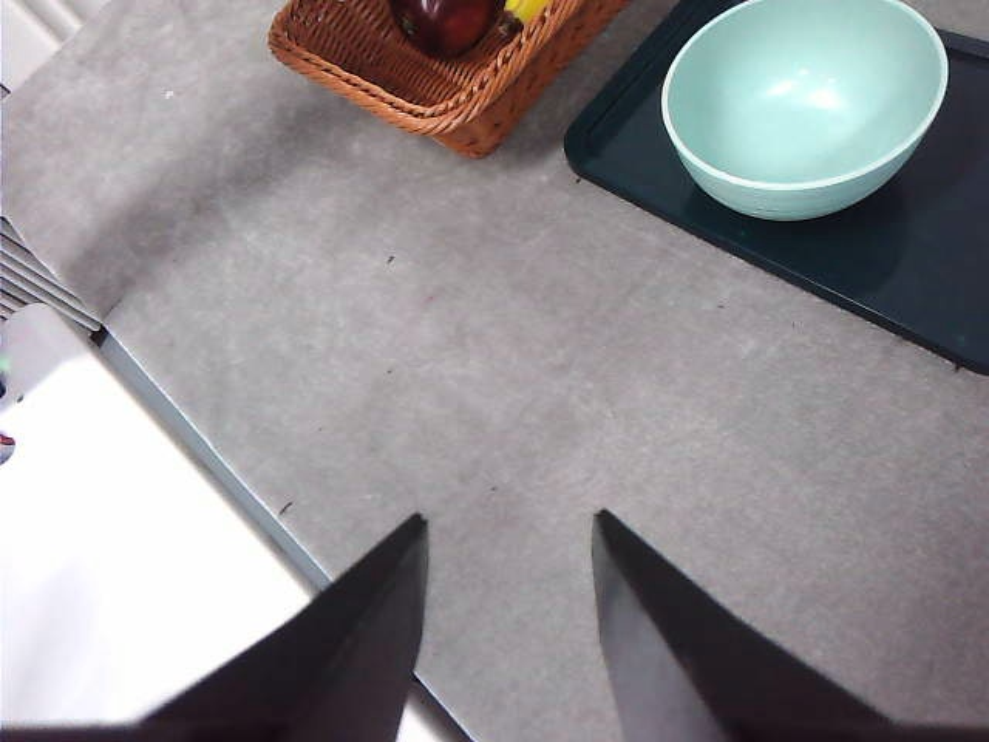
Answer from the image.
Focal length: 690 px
From the end effector fingertips to the plum located at (445, 23) it is 40.3 cm.
